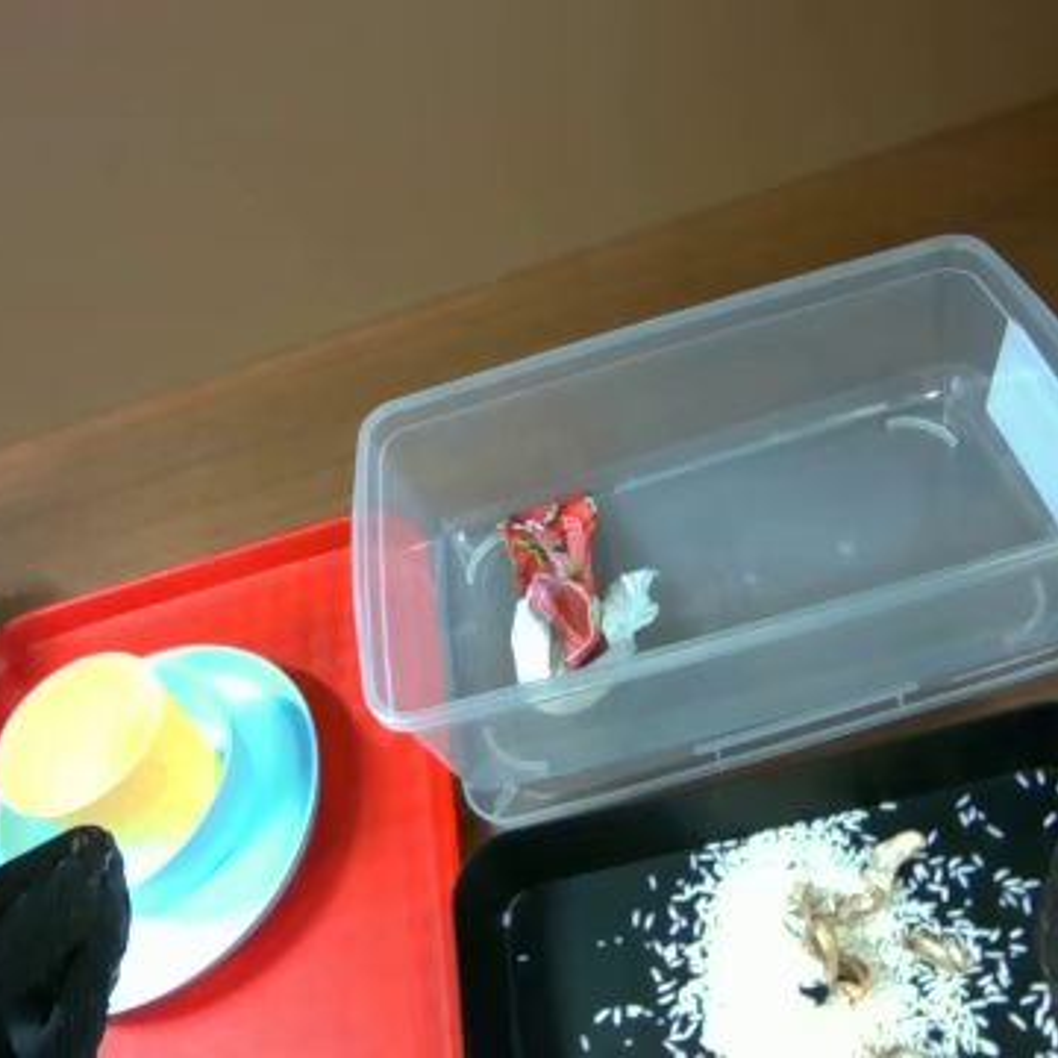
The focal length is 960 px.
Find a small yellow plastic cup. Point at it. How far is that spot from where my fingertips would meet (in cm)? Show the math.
Where the fingertips would meet: pixel (579, 875), depth ≈ 9.5 cm
Small yellow plastic cup: pixel (104, 762), depth ≈ 39.7 cm
Ahead = object depth - fingertip depth = 39.7 - 9.5 = 30.2 cm
Right of the fingertips ≈ -20.0 cm
Down from the fingertips ≈ 6.4 cm
Total distance = sqrt(ahead^2 + right^2 + down^2) = sqrt(30.2^2 + (-20.0)^2 + 6.4^2) = 36.8 cm
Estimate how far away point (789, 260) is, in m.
0.63
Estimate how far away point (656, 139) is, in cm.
63.5
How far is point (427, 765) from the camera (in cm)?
46.1
